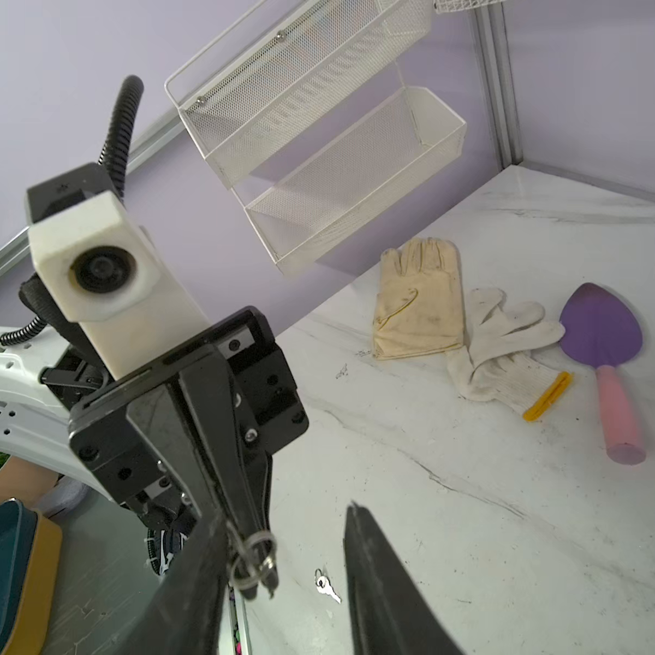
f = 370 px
The fabric glove near (420, 319) measures 5.2 in across.
The nearer to the camera, of the yellow strip near (561, 383) and the fabric glove near (420, 319), is the yellow strip.
